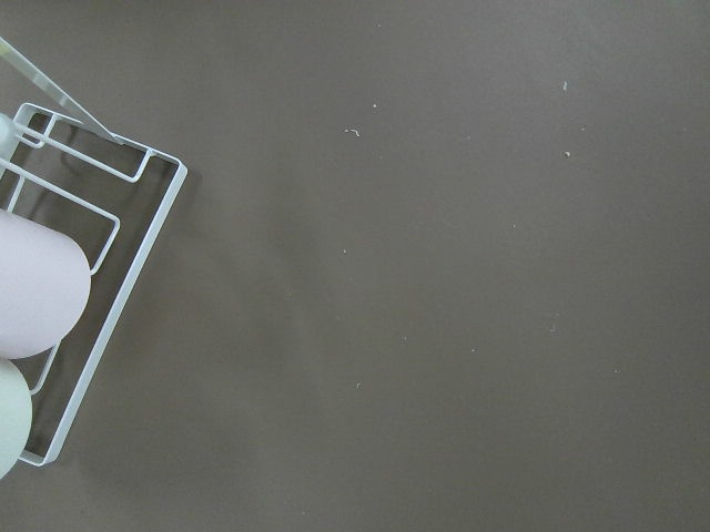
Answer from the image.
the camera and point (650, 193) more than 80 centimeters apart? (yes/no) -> no
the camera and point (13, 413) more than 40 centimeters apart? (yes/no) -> no
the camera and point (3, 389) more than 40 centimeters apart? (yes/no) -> no
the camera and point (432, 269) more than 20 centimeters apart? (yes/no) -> yes
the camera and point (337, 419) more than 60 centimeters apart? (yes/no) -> no
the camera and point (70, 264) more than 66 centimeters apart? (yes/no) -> no
